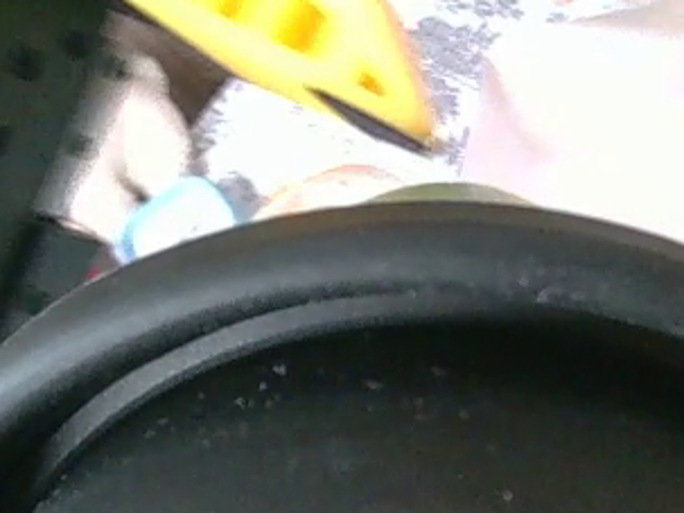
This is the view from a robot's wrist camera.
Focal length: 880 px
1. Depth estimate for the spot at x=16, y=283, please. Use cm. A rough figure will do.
20 centimeters
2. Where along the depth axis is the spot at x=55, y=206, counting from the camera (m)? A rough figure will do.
0.21 meters
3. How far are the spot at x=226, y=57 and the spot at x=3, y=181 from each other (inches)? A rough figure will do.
2 inches
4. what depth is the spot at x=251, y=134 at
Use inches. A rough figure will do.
29 inches
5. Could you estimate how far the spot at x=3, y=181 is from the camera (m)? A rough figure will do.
0.19 meters
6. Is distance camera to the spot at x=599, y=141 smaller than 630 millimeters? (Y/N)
Y
